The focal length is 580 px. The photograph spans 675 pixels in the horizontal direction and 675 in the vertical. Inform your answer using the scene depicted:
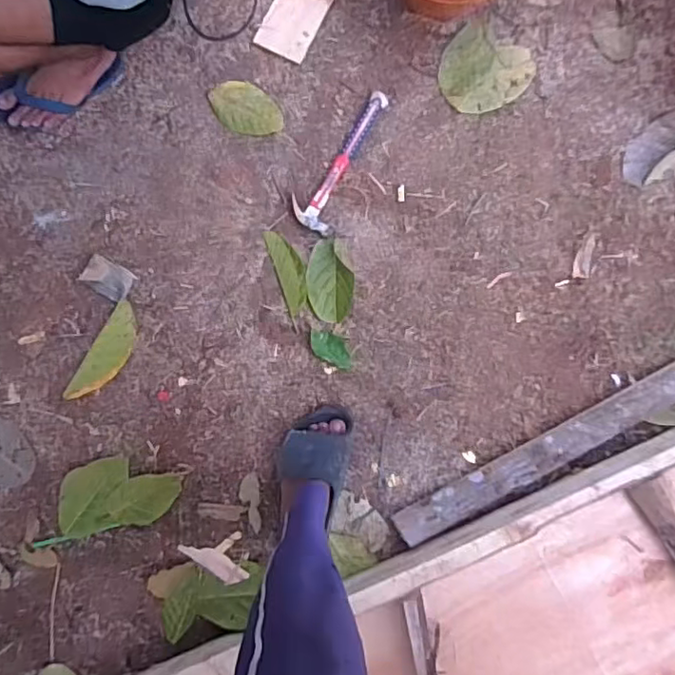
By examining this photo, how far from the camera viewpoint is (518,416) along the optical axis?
3.503 ft

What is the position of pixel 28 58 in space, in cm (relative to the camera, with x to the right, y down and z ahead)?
(-46.8, -42.1, 81.1)

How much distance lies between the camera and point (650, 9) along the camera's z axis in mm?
1031

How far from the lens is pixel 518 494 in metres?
1.048

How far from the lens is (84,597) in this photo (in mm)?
1076

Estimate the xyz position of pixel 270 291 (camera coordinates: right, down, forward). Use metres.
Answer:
(-0.126, -0.086, 1.044)

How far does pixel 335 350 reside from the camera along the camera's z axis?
1.050 meters

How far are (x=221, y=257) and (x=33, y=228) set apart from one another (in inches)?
14.05

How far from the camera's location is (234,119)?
3.349ft

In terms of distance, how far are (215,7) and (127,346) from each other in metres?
0.644

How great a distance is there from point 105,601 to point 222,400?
0.435 meters

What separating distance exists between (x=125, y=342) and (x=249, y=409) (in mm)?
260

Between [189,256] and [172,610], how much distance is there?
645mm

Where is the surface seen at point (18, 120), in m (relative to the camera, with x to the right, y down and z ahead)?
(-0.578, -0.393, 0.977)

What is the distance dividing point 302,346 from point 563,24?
0.732m

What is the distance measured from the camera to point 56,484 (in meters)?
1.049

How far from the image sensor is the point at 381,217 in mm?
1041

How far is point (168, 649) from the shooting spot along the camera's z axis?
1.076m
